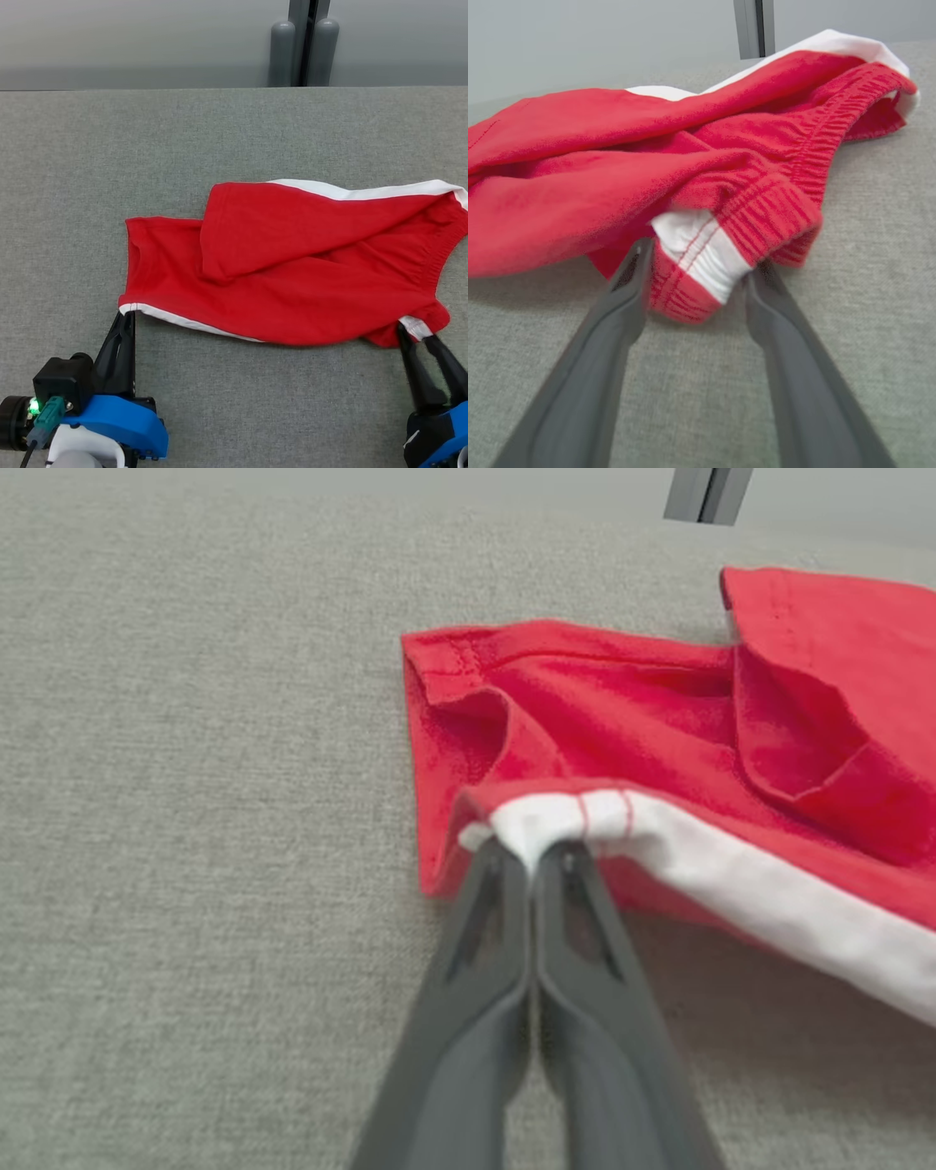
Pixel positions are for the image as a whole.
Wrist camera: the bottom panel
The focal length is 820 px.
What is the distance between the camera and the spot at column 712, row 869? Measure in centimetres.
Roughly 10.8 centimetres.
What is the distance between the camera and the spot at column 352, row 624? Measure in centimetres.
Roughly 24.3 centimetres.
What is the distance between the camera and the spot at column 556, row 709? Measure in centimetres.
Roughly 18.9 centimetres.
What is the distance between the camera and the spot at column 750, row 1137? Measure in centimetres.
Roughly 13.4 centimetres.
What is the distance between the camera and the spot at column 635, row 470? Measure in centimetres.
Roughly 61.9 centimetres.
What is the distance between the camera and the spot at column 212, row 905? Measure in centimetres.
Roughly 16.2 centimetres.
